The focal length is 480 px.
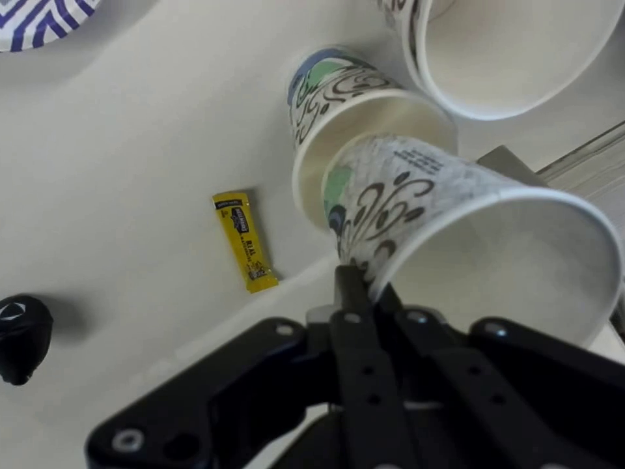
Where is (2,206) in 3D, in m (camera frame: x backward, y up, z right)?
(-0.333, 0.020, -0.226)

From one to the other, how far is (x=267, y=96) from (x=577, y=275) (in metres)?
0.225

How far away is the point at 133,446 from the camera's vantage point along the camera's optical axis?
0.081 meters

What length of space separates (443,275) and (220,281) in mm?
259

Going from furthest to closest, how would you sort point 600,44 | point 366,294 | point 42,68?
point 42,68 > point 600,44 > point 366,294

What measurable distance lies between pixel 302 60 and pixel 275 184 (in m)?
0.098

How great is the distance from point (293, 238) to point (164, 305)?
135 mm

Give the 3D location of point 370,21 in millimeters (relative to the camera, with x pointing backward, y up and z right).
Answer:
(-314, 138, 37)

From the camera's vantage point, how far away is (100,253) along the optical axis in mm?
378

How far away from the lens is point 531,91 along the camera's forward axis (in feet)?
0.769

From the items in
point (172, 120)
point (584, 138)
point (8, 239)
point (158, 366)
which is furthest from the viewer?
point (158, 366)

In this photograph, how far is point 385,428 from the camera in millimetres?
80

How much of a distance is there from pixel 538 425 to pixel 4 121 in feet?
1.104

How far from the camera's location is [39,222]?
13.68 inches

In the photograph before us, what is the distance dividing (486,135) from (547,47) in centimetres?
16.1

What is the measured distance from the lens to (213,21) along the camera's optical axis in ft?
0.953

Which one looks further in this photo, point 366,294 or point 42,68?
point 42,68

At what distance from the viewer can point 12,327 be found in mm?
351

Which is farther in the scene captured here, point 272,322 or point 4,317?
point 4,317

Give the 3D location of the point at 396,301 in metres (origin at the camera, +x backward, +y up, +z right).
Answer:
(-0.142, -0.020, 0.024)

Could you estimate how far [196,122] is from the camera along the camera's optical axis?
12.92 inches

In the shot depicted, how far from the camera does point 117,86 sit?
0.986ft

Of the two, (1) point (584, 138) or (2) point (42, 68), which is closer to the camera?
(2) point (42, 68)
